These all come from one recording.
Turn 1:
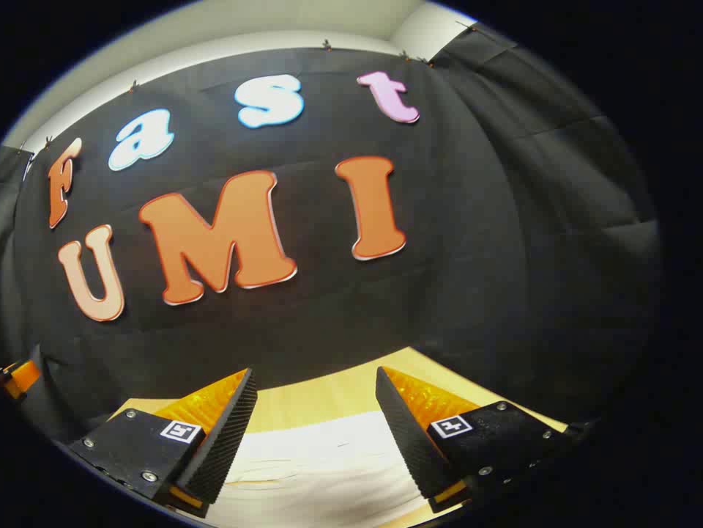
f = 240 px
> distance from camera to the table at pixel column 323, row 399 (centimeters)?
54.9
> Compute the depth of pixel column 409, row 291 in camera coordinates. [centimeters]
76.2
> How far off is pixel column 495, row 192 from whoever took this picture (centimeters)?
63.2
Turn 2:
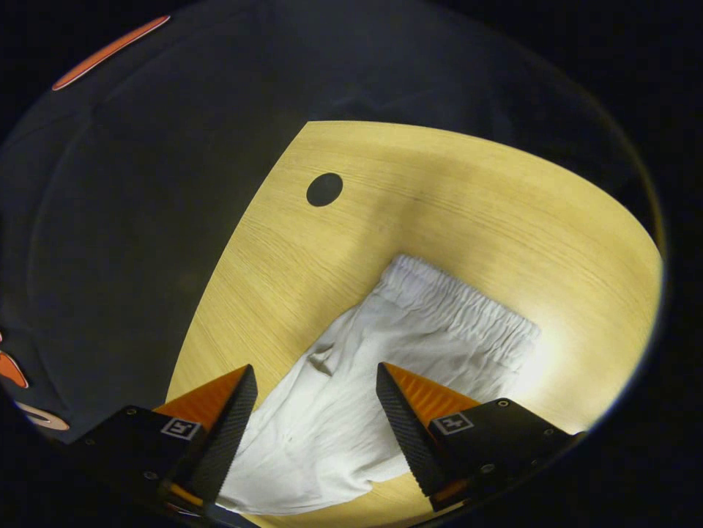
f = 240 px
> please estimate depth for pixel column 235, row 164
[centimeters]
31.5
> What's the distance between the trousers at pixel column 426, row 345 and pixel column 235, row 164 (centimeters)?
38.4
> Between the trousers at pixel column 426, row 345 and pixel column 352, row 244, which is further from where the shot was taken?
pixel column 352, row 244
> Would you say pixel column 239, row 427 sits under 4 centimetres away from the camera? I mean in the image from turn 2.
No.
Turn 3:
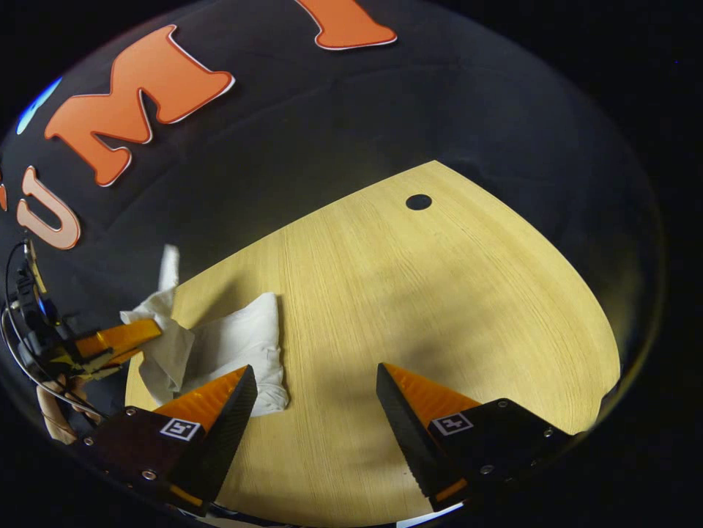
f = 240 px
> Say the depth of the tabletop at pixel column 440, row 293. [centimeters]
32.5
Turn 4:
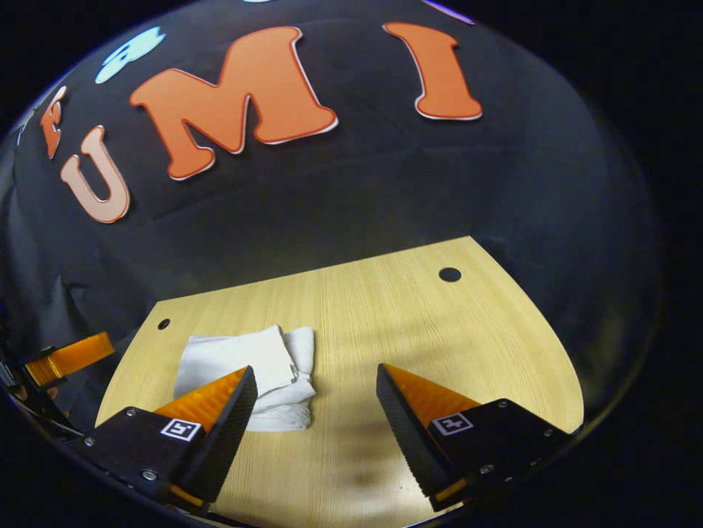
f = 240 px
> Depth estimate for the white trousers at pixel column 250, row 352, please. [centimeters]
39.8
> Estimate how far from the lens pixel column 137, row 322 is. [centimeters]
68.4
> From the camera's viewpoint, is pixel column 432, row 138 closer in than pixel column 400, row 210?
Yes.
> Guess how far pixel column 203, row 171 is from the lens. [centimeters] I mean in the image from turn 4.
38.8
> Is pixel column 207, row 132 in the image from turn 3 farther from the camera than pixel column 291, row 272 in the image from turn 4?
No.
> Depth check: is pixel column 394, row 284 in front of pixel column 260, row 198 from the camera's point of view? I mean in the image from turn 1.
No.
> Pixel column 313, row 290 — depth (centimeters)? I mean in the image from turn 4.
60.8
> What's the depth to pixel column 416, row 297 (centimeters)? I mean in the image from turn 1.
78.2
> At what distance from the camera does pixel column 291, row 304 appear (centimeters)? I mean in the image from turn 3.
41.6
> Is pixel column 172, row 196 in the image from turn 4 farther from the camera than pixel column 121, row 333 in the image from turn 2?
Yes.
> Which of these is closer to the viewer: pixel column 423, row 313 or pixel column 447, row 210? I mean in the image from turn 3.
pixel column 423, row 313
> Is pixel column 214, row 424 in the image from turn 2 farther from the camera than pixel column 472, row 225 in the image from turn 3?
No.
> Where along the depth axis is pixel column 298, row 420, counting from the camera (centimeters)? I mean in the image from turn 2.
21.4
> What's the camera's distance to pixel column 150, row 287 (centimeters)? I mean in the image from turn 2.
26.5
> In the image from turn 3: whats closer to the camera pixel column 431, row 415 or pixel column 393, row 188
pixel column 431, row 415
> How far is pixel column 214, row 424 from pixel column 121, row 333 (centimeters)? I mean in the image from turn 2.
37.2
